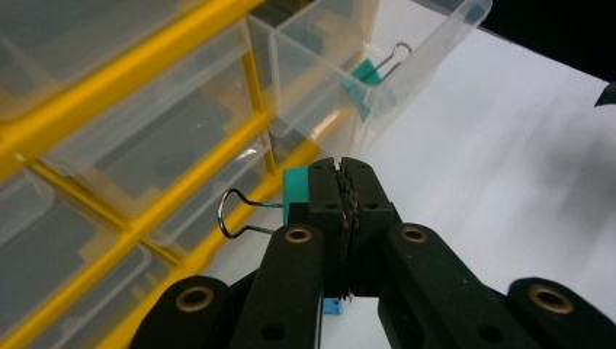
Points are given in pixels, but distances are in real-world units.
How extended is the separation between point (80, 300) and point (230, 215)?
0.440 feet

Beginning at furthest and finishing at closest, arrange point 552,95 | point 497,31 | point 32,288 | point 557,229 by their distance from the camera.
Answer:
point 497,31 → point 552,95 → point 557,229 → point 32,288

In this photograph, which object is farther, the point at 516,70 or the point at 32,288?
the point at 516,70

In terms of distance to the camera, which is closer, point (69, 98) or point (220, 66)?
point (69, 98)

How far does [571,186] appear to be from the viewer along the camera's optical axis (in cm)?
34.5

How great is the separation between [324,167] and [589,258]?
0.343 metres

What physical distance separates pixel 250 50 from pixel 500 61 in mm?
403

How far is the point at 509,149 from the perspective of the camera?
36.8 cm

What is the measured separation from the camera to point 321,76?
0.173m

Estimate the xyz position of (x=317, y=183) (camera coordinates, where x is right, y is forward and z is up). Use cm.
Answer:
(0.3, 9.6, -0.3)

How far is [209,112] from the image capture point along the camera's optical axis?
0.199m

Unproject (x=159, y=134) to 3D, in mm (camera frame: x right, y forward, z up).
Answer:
(-83, 176, 23)

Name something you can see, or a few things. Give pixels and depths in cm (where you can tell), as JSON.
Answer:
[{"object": "yellow drawer organizer", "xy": [124, 234], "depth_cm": 19.4}, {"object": "teal binder clip", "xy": [295, 194], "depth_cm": 10.8}, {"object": "clear drawer", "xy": [407, 66]}]

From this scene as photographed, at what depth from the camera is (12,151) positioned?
0.383ft

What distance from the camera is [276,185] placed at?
319 millimetres

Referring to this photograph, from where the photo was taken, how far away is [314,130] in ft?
0.715

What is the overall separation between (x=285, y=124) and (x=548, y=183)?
302mm

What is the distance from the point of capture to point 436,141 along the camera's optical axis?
0.373 metres
